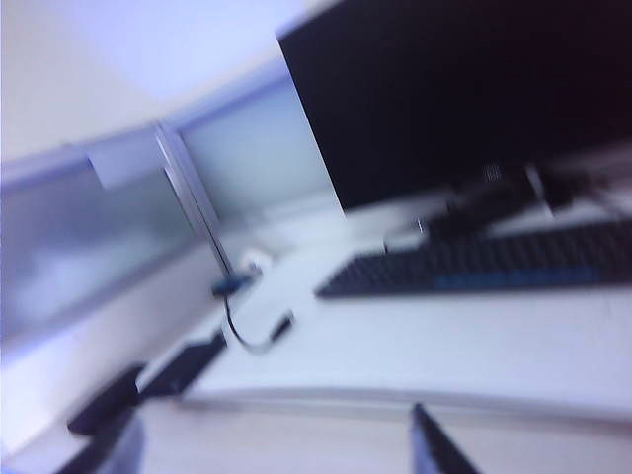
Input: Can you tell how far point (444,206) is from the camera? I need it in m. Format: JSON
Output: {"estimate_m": 0.822}
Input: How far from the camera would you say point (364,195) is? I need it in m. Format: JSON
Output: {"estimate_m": 0.793}
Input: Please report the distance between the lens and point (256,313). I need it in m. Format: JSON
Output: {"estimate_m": 0.758}
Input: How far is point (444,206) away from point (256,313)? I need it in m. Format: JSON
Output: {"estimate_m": 0.388}
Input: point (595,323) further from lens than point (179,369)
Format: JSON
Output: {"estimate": false}
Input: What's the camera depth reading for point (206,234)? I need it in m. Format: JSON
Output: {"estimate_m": 1.152}
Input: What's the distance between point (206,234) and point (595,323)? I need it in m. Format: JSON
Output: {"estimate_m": 0.923}
